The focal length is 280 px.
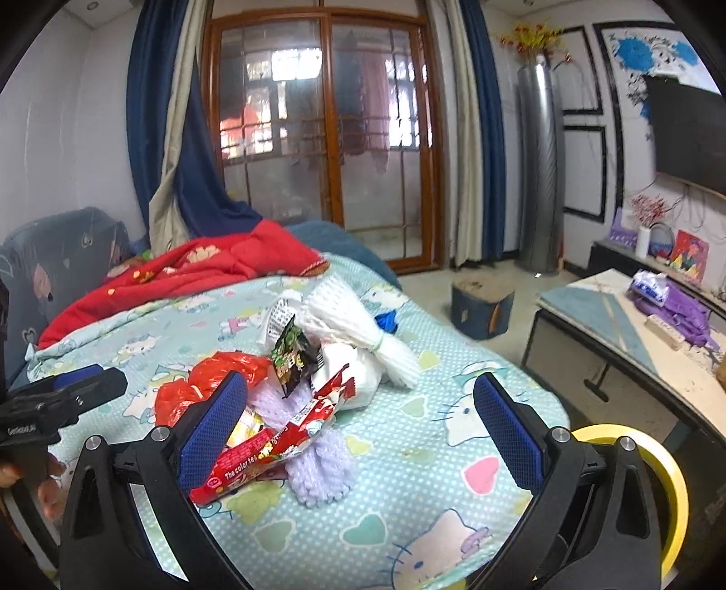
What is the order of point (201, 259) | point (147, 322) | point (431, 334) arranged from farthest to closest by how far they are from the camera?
point (201, 259)
point (147, 322)
point (431, 334)

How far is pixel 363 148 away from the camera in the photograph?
1816 mm

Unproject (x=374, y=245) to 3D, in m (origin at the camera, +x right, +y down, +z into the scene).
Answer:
(0.102, -0.412, 2.150)

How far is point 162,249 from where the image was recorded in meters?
1.105

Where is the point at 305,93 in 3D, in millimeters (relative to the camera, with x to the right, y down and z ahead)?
(-385, -1407, 1513)

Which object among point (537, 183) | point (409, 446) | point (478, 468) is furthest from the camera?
point (537, 183)

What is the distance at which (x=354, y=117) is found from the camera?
1.702 m

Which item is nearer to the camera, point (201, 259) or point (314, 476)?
point (314, 476)

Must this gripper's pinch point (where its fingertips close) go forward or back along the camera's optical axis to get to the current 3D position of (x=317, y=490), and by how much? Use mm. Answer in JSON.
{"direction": "forward", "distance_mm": 22}

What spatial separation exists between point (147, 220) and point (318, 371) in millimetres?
1617

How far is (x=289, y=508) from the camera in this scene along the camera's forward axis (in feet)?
0.514

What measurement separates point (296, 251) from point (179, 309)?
0.922 ft

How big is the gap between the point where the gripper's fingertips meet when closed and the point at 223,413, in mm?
67

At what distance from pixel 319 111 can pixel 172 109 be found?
0.990 metres

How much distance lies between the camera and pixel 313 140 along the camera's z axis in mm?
1667

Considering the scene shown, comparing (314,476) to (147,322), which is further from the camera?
(147,322)

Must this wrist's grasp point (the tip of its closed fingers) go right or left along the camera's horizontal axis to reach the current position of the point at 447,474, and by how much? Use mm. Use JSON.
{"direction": "right", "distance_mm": 65}

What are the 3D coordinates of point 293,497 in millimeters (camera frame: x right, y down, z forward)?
(-51, 150, 166)

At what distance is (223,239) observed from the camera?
67.2 centimetres

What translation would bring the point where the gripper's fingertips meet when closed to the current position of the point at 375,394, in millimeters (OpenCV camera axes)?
(14, 63, 149)

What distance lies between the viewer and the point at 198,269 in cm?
56.6

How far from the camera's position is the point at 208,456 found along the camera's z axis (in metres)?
0.071

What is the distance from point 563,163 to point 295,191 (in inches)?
83.75

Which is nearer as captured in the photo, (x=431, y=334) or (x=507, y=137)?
(x=431, y=334)

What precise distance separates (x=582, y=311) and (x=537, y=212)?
62.43 inches

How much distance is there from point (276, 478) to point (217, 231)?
1441mm

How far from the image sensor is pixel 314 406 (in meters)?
0.191
